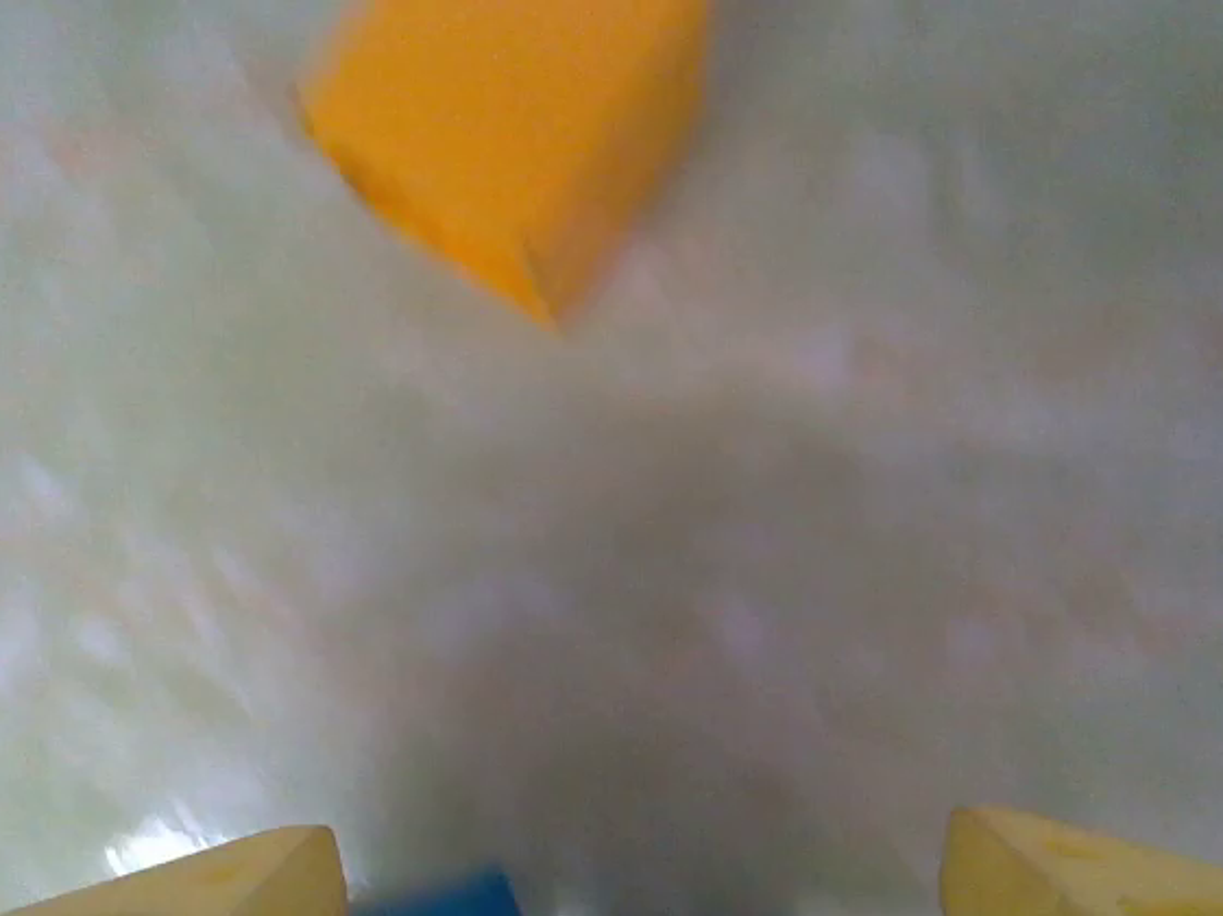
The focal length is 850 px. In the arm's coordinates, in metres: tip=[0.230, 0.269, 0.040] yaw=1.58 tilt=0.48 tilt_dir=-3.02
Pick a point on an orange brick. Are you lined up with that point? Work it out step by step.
Orange brick: at (513, 131)
Spot straight below the gripper: (652, 789)
Gap right in the image: about -0.011 m
Gap up in the image: about 0.078 m
Image right, in the arm's axes = (cos(yaw), sin(yaw)) = (cos(1.58), sin(1.58)) = (-0.009, 1.000)
Image up, in the arm's axes = (-sin(yaw), cos(yaw)) = (-1.000, -0.009)
Move = gap right * image right + gap up * image up = -0.011 * (-0.009, 1.000) + 0.078 * (-1.000, -0.009) = (-0.078, -0.012) m
Goal = tip + move = (0.230, 0.269) + (-0.078, -0.012) = (0.152, 0.257) m
Length of the move = sqrt((-0.078)^2 + (-0.012)^2) = 0.079 m
Lined up (within 0.02 m)? 0.079 >= 0.02, so no
